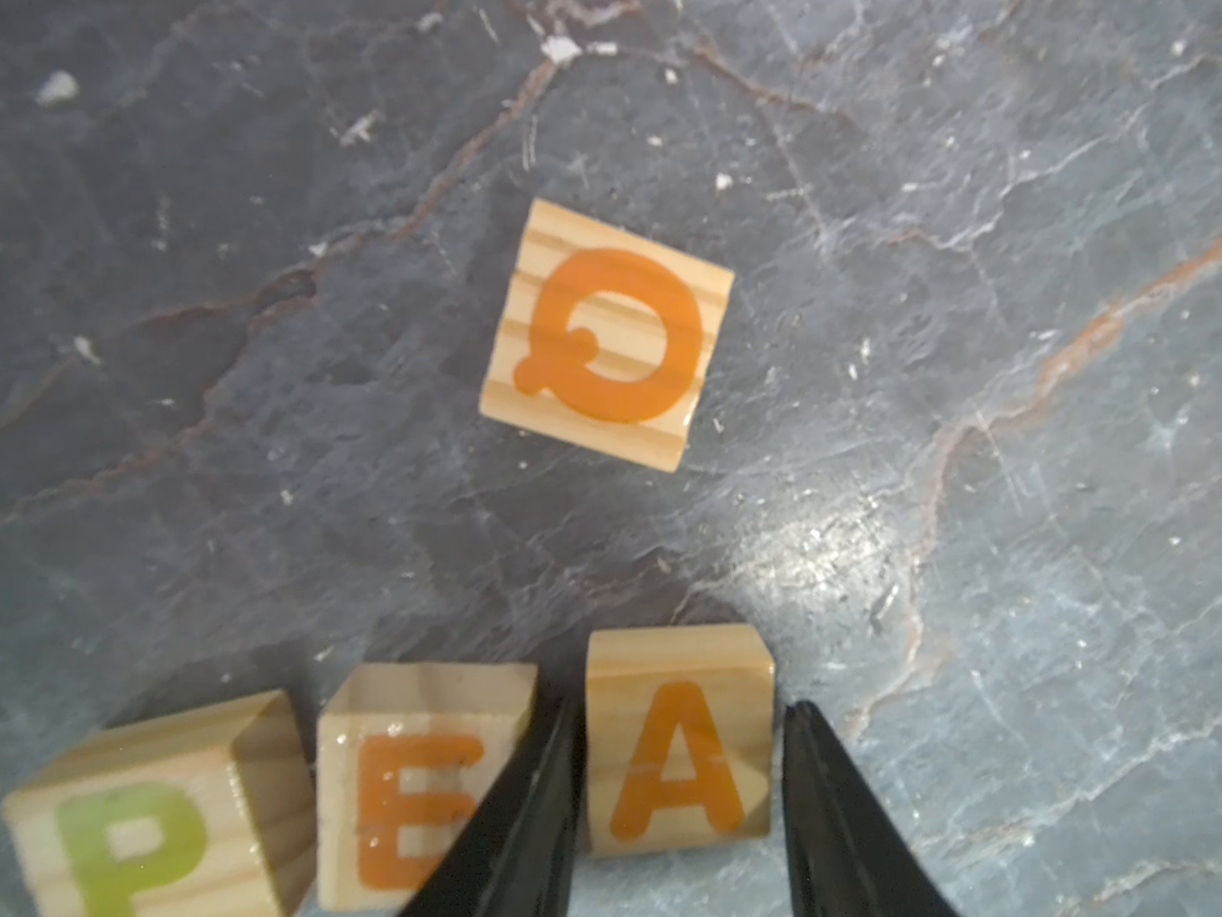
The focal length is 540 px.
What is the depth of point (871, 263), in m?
0.095
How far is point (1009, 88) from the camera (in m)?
0.095
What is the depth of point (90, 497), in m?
0.083
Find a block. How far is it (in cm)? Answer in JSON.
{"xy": [678, 754], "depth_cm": 8.4}
